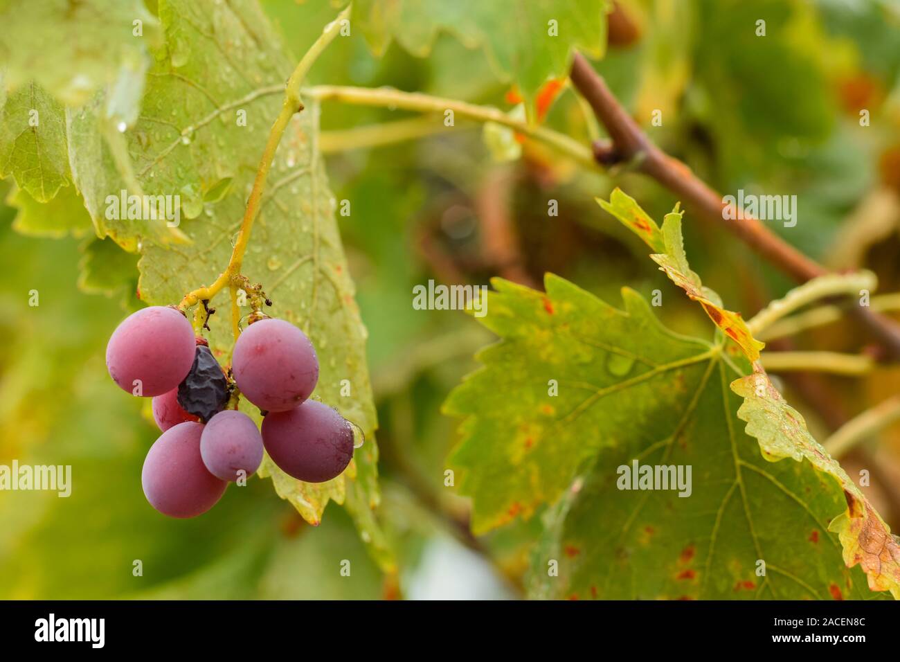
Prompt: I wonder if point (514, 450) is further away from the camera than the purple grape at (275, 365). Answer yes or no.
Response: Yes.

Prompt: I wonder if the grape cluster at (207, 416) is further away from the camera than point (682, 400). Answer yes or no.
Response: No.

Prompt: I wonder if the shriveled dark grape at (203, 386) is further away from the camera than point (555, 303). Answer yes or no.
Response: No.

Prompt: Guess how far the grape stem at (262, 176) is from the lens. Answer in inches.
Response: Estimated at 10.6 inches.

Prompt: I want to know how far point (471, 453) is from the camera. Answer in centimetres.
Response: Estimated at 35.6 centimetres.

